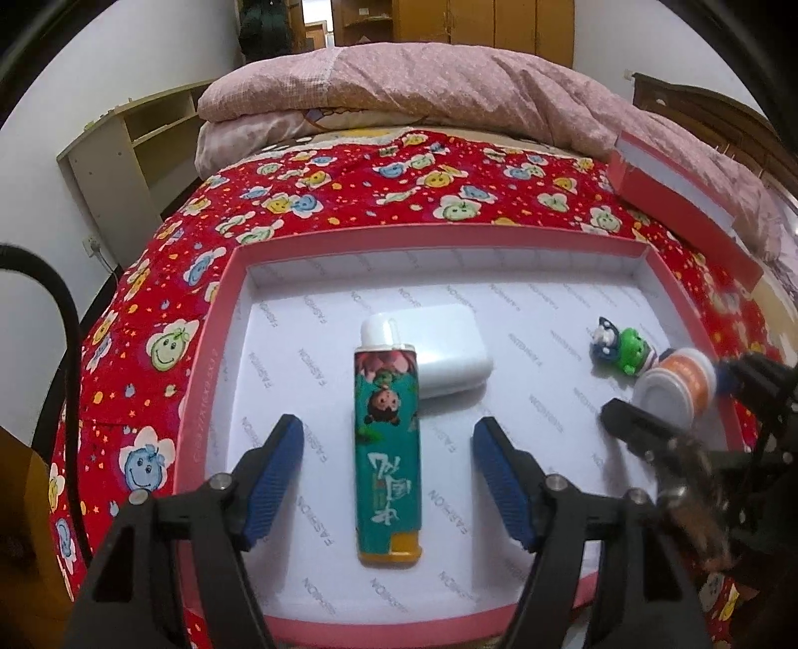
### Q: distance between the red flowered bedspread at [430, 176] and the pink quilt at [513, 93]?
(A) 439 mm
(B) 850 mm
(A)

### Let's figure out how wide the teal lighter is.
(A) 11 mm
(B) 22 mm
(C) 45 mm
(B)

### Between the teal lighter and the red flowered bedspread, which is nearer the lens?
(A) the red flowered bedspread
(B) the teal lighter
(B)

